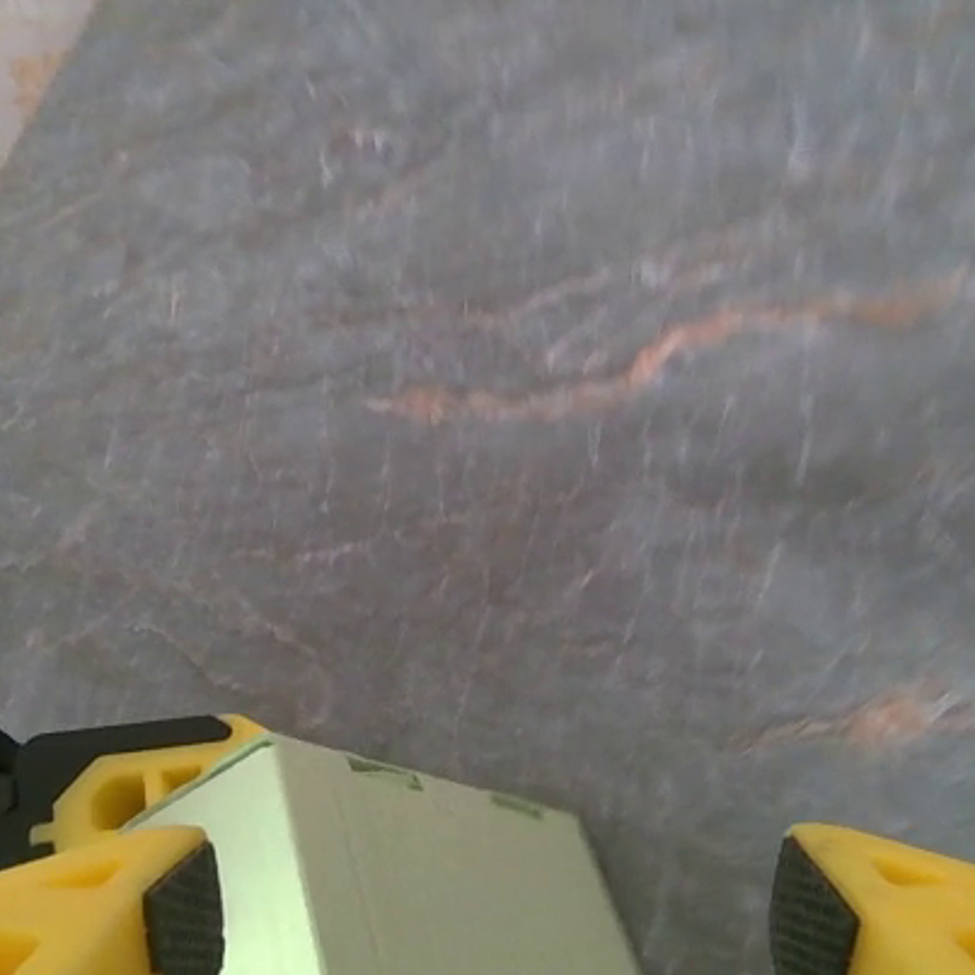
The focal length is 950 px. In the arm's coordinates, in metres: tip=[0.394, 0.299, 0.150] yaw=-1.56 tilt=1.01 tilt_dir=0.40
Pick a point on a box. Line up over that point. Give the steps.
Box: at (397, 944)
Spot straight below the gripper: (816, 919)
Error right in the image ≈ -0.043 m
Error up in the image ≈ -0.006 m
Image right, in the arm's axes = (cos(yaw), sin(yaw)) = (cos(-1.56), sin(-1.56)) = (0.011, -1.000)
Image up, in the arm's axes = (-sin(yaw), cos(yaw)) = (1.000, 0.011)
Move = error right · image right + error up · image up = -0.043 · (0.011, -1.000) + (-0.006) · (1.000, 0.011) = (-0.006, 0.043) m
Goal = tip + move = (0.394, 0.299) + (-0.006, 0.043) = (0.388, 0.342) m
Distance to move = √((-0.006)² + 0.043²) = 0.043 m
Lined up before the move (within 0.02 m)? 0.043 ≥ 0.02, so no
